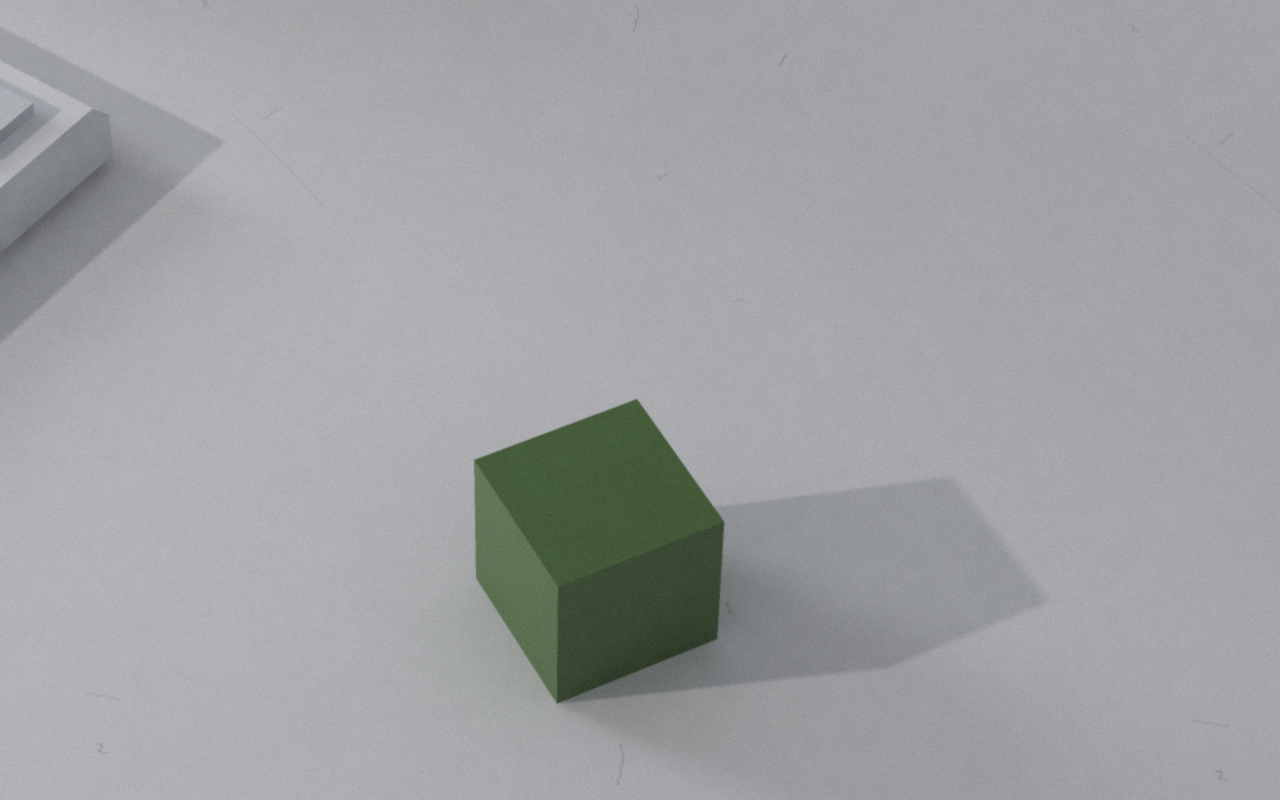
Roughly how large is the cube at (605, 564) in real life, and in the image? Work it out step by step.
Real size ≈ 4.2 cm
Edge pixels: (552, 430), (647, 666)
Size in pixels = √((647 − 552)² + (666 − 430)²) = 254 px
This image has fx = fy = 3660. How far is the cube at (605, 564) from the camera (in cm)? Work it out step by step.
Depth = focal length × real size / size in pixels = 3660 × 4.2 / 254 = 60.5 cm
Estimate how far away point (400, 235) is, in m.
0.672
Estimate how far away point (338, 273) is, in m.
0.665
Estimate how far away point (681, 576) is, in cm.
59.2
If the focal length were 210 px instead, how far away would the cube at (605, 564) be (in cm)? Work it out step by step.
Depth = focal length × real size / size in pixels = 210 × 4.2 / 254 = 3.5 cm
